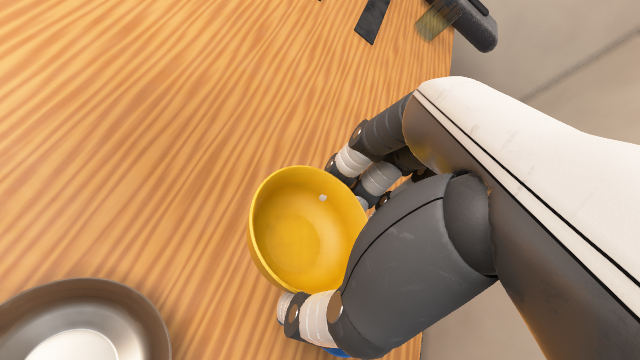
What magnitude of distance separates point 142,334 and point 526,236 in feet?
1.309

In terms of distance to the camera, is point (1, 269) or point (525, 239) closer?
point (525, 239)

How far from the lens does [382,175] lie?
244mm

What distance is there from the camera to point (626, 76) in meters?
1.378

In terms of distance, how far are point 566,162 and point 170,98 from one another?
541mm

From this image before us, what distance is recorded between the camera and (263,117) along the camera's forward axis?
60.2 centimetres

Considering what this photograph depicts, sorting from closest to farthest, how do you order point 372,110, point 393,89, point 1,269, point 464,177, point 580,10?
1. point 464,177
2. point 1,269
3. point 372,110
4. point 393,89
5. point 580,10

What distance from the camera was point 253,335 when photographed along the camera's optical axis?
0.438 m

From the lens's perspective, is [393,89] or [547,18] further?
[547,18]

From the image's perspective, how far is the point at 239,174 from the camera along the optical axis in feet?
1.730

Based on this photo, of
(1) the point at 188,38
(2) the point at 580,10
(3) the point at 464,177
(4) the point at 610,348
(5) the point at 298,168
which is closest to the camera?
(4) the point at 610,348

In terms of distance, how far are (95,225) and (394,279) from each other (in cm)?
41.0

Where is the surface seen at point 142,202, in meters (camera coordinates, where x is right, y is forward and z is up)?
(-0.230, 0.434, -0.029)

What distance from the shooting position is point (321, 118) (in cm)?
68.2

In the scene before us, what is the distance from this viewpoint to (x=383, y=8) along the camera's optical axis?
102.6 centimetres

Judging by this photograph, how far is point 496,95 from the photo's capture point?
12.1 cm

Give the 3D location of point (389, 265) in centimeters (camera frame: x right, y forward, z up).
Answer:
(2.2, 10.7, -2.7)

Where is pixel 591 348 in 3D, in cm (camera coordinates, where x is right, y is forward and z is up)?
(5.3, 6.5, -3.3)

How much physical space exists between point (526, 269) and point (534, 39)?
193.8cm

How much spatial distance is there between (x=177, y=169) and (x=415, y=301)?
442 mm

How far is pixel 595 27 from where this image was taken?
1.493 meters

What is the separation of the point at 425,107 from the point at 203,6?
638mm

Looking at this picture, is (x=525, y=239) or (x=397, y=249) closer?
(x=525, y=239)
